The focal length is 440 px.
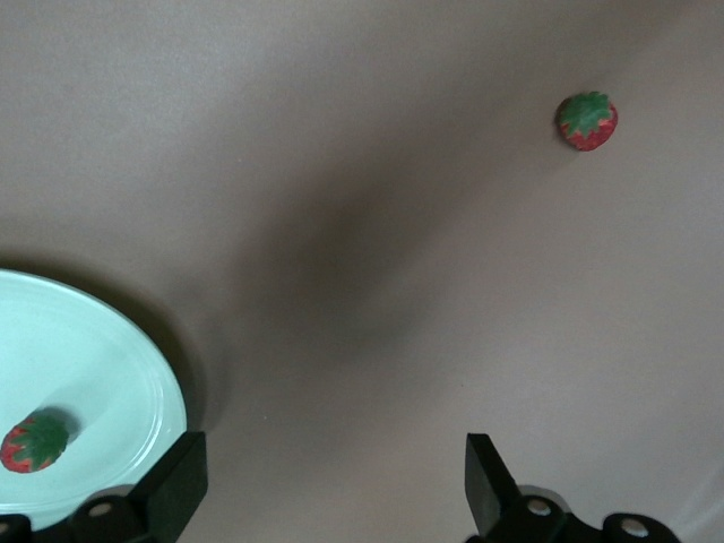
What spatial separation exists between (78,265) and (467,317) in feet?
0.82

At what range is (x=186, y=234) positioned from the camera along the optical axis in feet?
0.83

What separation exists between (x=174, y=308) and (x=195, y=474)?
0.15m

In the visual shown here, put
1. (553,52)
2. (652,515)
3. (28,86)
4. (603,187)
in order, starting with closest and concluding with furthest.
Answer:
(28,86) → (553,52) → (603,187) → (652,515)

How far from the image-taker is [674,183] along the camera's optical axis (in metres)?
0.32

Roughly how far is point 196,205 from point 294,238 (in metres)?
0.06

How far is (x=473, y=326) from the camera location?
12.64 inches

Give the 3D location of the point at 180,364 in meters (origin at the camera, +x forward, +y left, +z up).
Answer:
(0.279, 0.118, -0.056)

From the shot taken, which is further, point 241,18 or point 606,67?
point 606,67

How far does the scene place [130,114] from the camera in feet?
0.74

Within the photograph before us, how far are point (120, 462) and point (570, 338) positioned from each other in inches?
13.28

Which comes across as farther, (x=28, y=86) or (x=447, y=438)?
(x=447, y=438)

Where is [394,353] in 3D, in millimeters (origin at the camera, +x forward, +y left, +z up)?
(314, -20, -55)

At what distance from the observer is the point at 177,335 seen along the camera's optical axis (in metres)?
0.27

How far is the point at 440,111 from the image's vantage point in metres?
0.26

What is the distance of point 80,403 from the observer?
0.27 meters

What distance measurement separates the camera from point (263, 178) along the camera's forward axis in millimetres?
251
